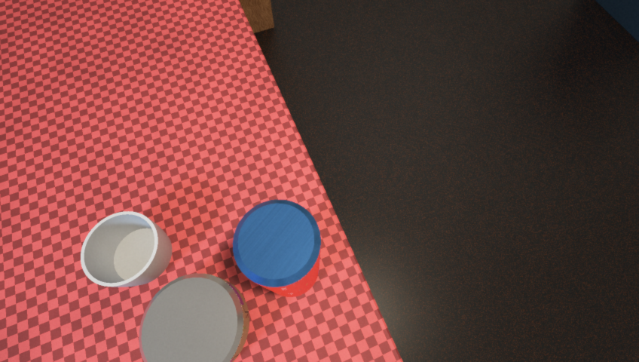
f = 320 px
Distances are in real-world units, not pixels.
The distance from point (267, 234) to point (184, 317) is 14 cm.
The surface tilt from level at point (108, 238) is 84°.
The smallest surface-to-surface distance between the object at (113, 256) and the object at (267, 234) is 9 cm.
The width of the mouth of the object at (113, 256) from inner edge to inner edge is 6 cm.
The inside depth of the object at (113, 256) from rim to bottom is 4 cm.
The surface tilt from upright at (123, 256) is 90°.
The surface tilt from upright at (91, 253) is 3°.
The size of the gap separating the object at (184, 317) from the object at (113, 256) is 2 cm.
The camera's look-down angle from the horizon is 68°.
